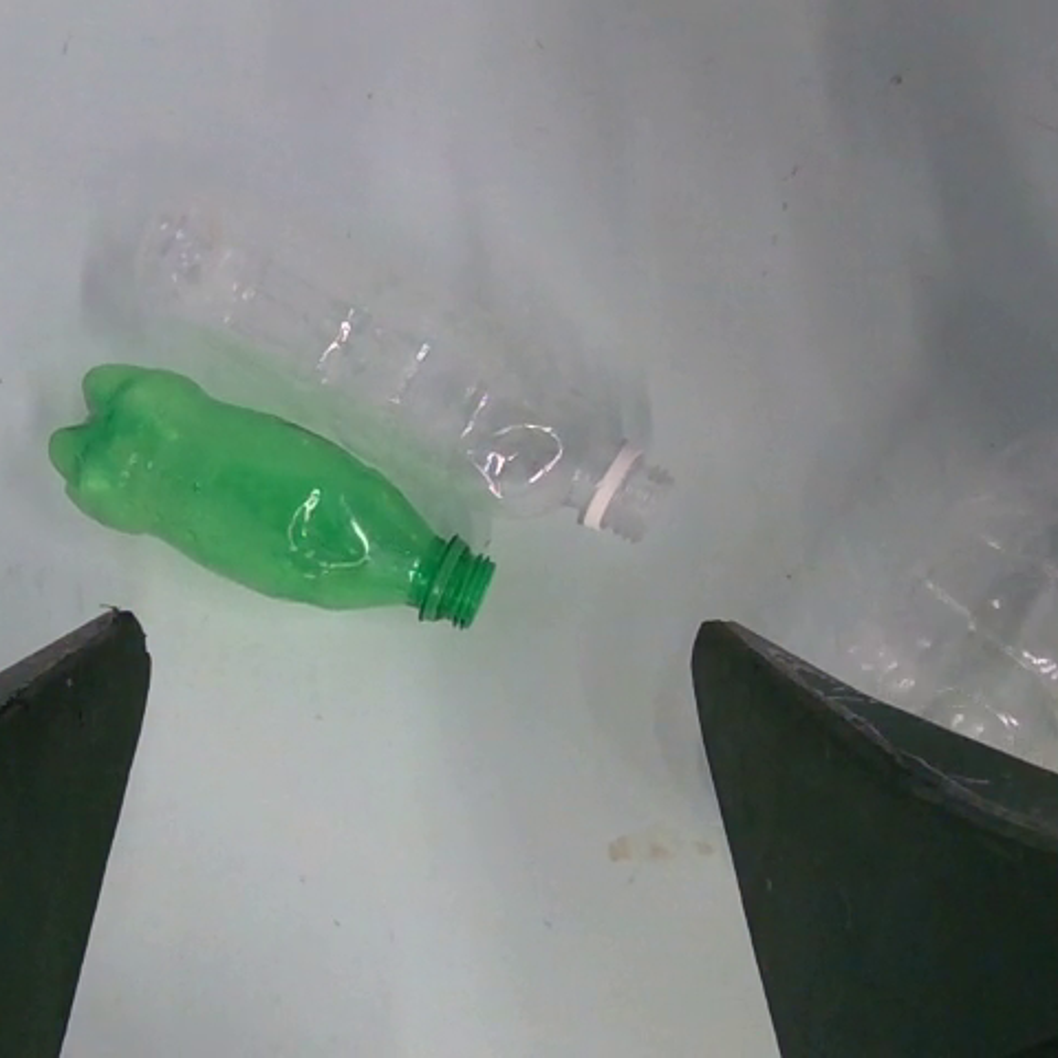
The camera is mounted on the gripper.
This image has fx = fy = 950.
Need the uncapped green bottle near (258, 503)'s length. Round it.
Answer:
A ruler laid along the uncapped green bottle near (258, 503) would read about 0.15m.
Let's figure out how wide the uncapped green bottle near (258, 503) is. Round it.
Answer:
The breadth of the uncapped green bottle near (258, 503) is about 0.06m.
